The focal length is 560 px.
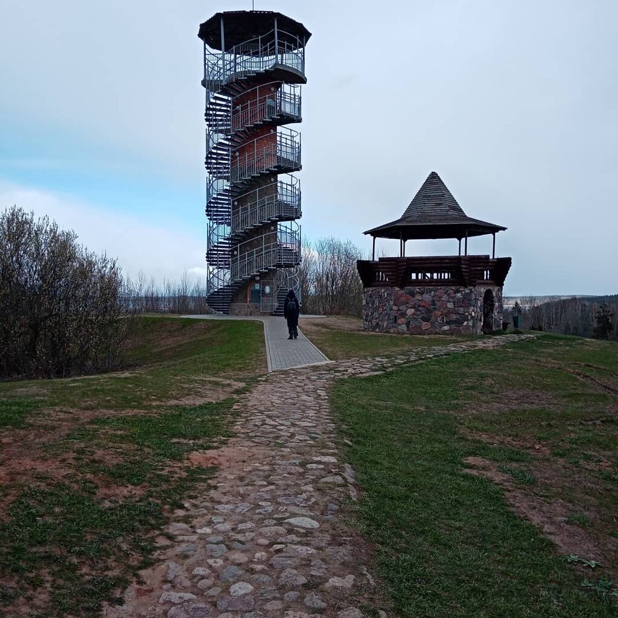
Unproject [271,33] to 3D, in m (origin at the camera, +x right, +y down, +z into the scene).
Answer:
(-2.00, -14.58, 29.73)

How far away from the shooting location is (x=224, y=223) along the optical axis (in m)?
32.0

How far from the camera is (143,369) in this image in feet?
46.5

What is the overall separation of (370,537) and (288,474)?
55.9 inches

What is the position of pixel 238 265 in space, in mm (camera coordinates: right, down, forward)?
(-3914, -2415, 31000)

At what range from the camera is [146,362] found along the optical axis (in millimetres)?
21547

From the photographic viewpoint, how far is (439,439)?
7594mm

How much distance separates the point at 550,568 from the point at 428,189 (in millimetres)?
21195

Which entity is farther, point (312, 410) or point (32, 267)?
point (32, 267)

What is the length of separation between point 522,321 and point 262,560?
72253 mm

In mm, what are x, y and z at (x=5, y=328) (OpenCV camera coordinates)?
(-9331, 603, 17281)

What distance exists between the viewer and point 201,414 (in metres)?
7.75

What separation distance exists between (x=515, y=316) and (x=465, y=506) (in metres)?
26.4

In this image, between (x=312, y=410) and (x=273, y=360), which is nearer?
(x=312, y=410)

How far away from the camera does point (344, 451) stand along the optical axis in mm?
6426

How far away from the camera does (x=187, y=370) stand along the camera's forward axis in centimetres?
1263

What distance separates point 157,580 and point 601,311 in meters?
64.7

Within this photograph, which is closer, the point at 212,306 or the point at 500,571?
the point at 500,571

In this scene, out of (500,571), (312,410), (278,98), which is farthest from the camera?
(278,98)

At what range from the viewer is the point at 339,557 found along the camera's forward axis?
3896 mm

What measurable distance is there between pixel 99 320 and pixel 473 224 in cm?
1407

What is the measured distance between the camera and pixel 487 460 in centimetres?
689

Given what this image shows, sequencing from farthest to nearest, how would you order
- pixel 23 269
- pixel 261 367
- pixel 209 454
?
1. pixel 23 269
2. pixel 261 367
3. pixel 209 454
